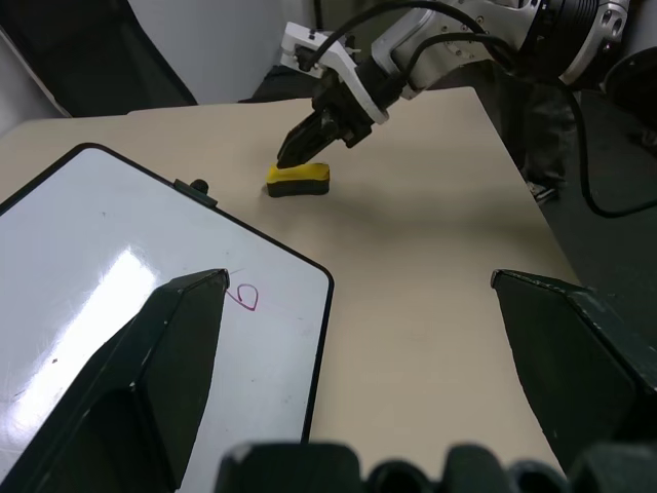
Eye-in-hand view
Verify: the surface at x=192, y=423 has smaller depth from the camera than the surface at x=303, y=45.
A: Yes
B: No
A
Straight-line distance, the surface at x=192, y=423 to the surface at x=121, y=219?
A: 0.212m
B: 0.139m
A
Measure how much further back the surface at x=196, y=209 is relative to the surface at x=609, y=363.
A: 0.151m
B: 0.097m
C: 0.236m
C
